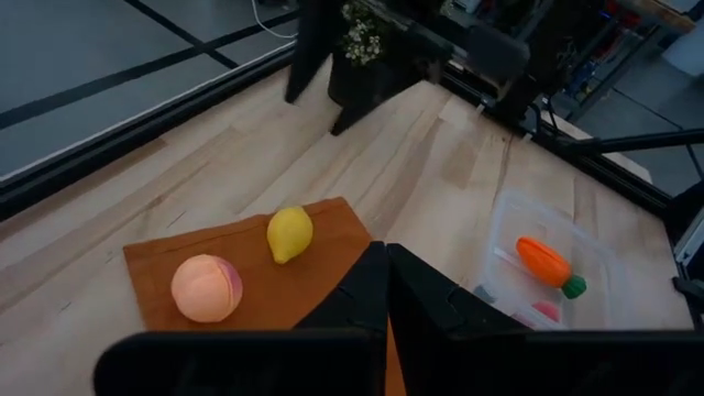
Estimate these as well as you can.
Prompt: The red-yellow round fruit at <206, 287> or the yellow lemon at <288, 233>, farther from camera?
Response: The yellow lemon.

Prompt: the red-yellow round fruit at <206, 287> broader than 10 cm
Response: No.

Prompt: Width of the yellow lemon at <288, 233> please. I need it in cm.
Response: 4.6 cm.

Prompt: Based on this photo, what's the distance between the red-yellow round fruit at <206, 287> and the yellow lemon at <288, 233> in cm?
Response: 8.9 cm.

